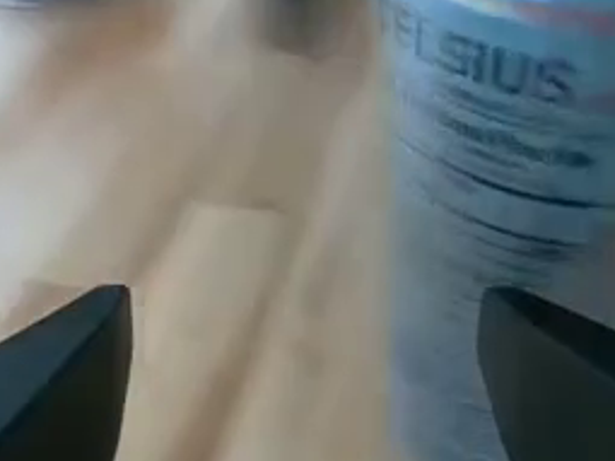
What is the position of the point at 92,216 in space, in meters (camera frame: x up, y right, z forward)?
(0.005, -0.081, 0.288)

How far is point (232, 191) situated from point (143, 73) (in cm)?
9.9

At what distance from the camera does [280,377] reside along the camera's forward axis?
23.3 centimetres

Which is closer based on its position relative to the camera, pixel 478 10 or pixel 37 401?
pixel 37 401

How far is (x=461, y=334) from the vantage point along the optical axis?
134 mm

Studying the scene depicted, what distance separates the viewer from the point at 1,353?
0.081 metres

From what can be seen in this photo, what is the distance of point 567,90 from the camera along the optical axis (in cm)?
10.0

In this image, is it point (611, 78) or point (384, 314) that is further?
point (384, 314)

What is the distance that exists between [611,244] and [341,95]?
23.0 centimetres

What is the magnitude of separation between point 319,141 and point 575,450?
23.6 centimetres

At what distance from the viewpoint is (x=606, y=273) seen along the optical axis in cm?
11.7

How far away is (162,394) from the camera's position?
230 millimetres

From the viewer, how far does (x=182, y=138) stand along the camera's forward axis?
0.320 metres

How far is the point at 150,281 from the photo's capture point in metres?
0.263

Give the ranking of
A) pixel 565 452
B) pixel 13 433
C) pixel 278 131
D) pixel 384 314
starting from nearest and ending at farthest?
1. pixel 13 433
2. pixel 565 452
3. pixel 384 314
4. pixel 278 131

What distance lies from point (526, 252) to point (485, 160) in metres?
0.016

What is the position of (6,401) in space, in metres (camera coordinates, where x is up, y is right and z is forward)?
(-0.016, -0.027, 0.070)
